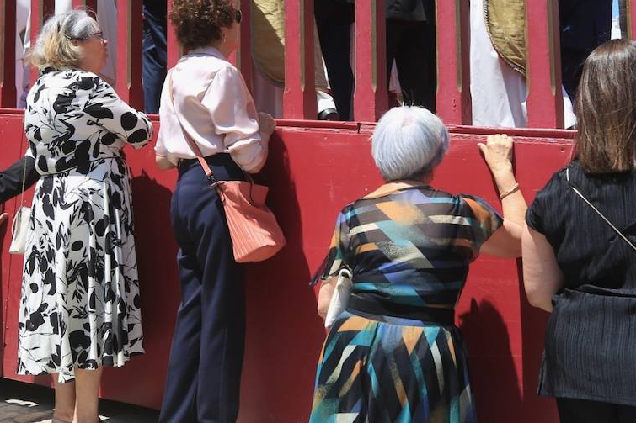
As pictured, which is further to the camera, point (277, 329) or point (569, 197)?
point (277, 329)

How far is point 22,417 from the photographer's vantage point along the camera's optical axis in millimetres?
4461

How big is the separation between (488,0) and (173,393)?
85.5 inches

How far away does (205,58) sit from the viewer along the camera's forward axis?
355 centimetres

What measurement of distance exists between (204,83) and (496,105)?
1.35 m

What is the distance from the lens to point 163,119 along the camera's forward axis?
368cm

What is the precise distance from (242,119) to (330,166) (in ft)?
1.30

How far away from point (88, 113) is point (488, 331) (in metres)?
1.88

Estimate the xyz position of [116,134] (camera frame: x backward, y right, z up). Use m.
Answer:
(-3.85, -0.86, 0.33)

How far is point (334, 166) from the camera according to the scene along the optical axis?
354 centimetres

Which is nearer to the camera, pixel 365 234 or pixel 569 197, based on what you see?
pixel 569 197

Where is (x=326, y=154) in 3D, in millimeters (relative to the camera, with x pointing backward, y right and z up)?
(-3555, 33, 228)

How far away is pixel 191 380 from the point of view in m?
3.64

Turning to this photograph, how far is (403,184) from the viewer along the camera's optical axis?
2908mm

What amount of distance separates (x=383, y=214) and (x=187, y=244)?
42.3 inches

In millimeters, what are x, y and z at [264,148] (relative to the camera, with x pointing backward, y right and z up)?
(-3549, -214, 251)

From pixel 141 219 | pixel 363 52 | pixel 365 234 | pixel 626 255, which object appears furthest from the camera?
pixel 141 219

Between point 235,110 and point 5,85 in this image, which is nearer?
point 235,110

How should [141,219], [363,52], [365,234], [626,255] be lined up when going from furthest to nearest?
1. [141,219]
2. [363,52]
3. [365,234]
4. [626,255]

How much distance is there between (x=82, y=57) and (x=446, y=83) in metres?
1.65

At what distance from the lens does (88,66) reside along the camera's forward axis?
396cm

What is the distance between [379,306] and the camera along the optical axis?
113 inches

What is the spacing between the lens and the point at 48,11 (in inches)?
182
